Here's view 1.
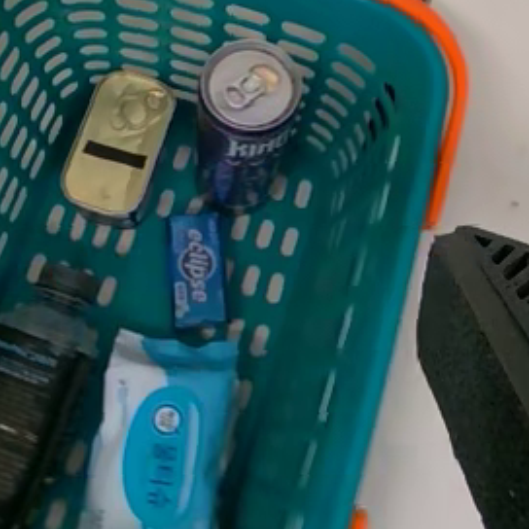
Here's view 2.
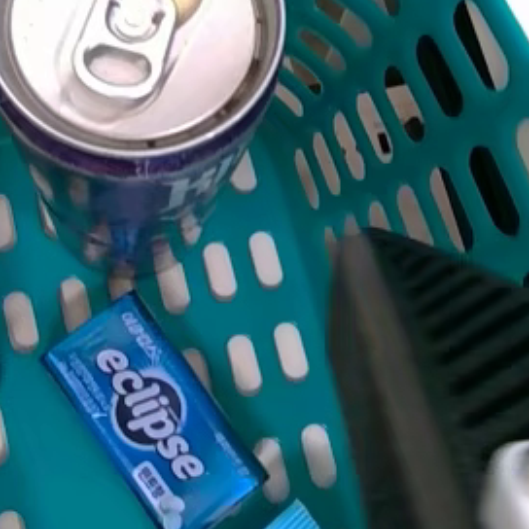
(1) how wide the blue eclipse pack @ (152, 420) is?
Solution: The blue eclipse pack @ (152, 420) is approximately 0.037 metres in width.
